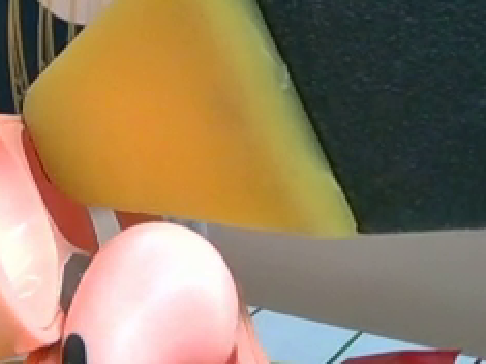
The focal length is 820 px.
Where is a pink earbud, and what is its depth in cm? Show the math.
Position in the image: (154, 309)
Edge pixels: (69, 309), (238, 309)
Apparent size = 238 − 69 = 169 px
Real size ≈ 1.5 cm
Distance from the camera = focal length × real size ÷ apparent size = 820 × 1.5 ÷ 169 = 7.3 cm
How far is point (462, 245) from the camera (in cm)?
70.9
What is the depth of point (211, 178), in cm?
8.5
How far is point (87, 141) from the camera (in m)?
0.095
